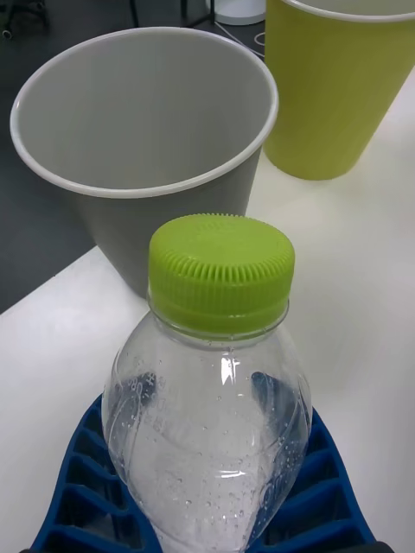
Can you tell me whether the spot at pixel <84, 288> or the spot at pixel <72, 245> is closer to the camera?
the spot at pixel <84, 288>

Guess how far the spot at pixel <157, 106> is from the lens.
about 37.0 centimetres

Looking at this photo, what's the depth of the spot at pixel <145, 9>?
about 228.5 centimetres

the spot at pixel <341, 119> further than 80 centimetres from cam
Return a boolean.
false

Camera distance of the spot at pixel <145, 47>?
about 32.2 centimetres

